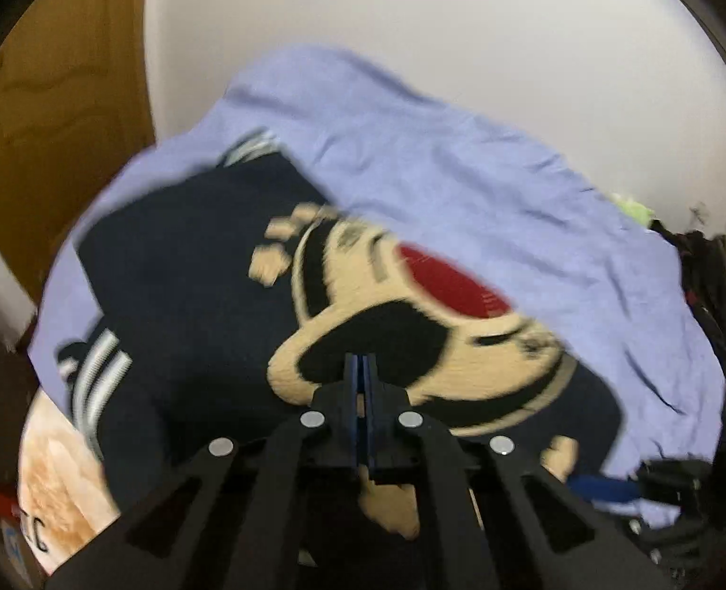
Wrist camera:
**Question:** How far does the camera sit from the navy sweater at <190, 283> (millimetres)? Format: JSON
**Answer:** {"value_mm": 141}

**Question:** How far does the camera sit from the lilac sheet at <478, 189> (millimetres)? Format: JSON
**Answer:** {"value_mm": 391}

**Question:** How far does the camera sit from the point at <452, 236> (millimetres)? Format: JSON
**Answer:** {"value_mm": 328}

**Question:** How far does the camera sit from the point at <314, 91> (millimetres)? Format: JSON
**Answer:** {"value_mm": 399}

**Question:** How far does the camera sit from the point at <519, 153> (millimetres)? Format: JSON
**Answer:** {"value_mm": 422}

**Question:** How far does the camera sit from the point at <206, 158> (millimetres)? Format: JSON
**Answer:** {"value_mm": 273}

